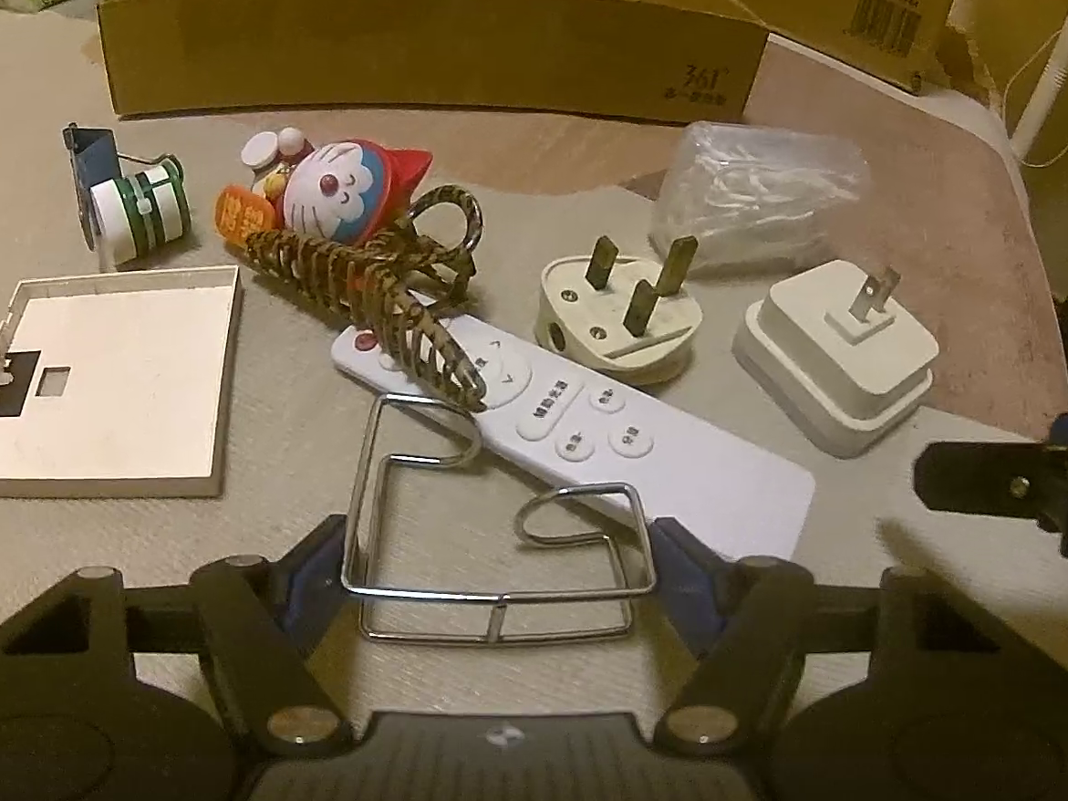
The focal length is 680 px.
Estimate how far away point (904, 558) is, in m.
0.182
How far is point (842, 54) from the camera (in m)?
0.481
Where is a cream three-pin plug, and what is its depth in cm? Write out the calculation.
Pixel: (617, 325)
Edges: (538, 290), (697, 330)
Size in pixels = √((697 − 538)² + (330 − 290)²) = 164 px
Real size ≈ 5.3 cm
Distance = focal length × real size / size in pixels = 680 × 5.3 / 164 = 22.0 cm
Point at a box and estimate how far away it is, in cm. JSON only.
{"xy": [430, 31], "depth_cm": 28.8}
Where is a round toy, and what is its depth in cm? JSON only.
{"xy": [348, 187], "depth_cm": 20.6}
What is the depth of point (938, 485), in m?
0.158
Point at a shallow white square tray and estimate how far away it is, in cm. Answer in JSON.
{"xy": [101, 387], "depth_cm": 18.6}
